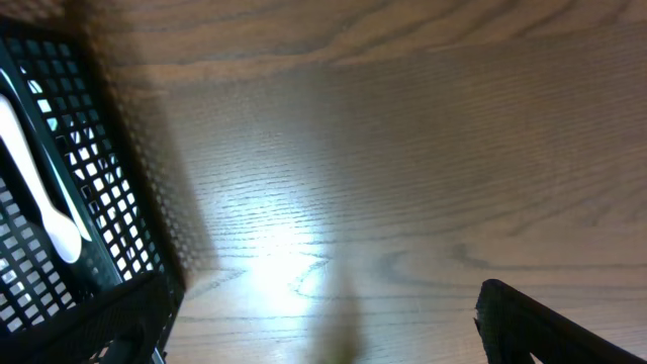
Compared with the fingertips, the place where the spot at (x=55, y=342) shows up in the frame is lower.
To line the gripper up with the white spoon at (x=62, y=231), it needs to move 0.24 m left.
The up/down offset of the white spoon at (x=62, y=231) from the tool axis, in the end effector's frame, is 0.10 m down.
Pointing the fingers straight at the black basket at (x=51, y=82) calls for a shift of 0.18 m left and 0.04 m up.
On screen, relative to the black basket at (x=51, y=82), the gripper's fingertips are lower.
